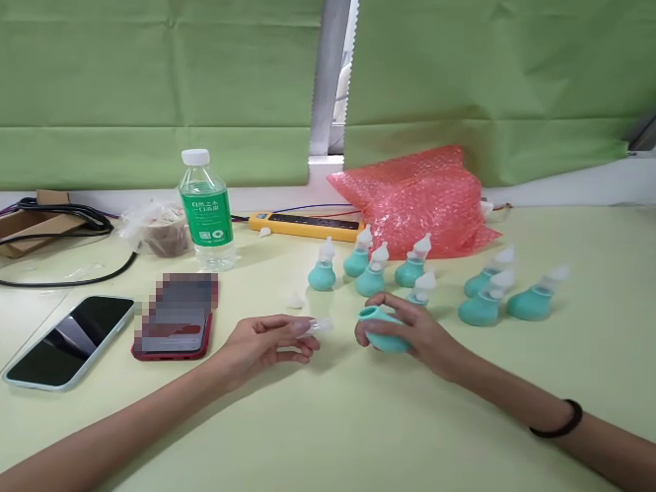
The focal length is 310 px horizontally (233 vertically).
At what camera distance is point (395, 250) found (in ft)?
1.767

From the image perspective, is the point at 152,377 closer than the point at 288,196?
Yes

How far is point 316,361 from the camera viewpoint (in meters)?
0.337

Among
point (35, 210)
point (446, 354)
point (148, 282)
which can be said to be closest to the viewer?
point (446, 354)

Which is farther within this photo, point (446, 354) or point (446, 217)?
point (446, 217)

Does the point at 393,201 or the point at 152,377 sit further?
the point at 393,201

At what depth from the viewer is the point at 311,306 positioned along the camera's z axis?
0.415m

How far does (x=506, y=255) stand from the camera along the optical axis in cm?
43.9

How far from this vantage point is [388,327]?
278 millimetres

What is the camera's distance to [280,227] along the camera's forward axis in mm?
574

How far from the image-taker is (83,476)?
7.33 inches

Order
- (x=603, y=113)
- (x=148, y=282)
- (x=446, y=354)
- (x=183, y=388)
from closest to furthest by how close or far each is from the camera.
(x=183, y=388)
(x=446, y=354)
(x=148, y=282)
(x=603, y=113)

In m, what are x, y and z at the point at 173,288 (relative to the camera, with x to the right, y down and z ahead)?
(-0.203, 0.075, 0.382)

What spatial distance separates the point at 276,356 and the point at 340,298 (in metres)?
0.158

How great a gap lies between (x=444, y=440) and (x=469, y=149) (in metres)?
0.617

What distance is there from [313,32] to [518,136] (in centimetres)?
45.2

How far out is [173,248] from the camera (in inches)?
18.21

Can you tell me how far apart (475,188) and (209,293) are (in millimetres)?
477

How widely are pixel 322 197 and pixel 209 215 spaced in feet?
1.121

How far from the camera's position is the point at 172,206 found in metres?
0.431

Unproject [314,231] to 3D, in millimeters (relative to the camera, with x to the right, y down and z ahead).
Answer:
(-27, -35, 558)

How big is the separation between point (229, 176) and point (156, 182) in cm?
15.1

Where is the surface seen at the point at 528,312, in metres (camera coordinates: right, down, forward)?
(0.232, 0.106, 0.438)
